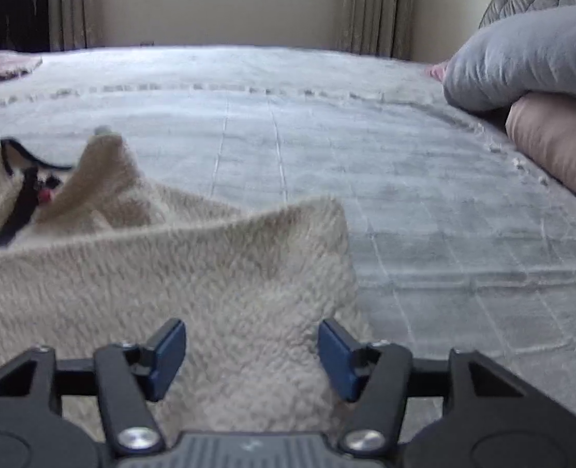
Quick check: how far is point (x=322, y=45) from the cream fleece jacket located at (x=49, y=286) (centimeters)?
Approx. 226.1 cm
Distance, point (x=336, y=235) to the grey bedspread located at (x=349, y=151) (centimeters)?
Approx. 27.4 cm
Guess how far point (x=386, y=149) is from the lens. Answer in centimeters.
Approx. 49.5 cm
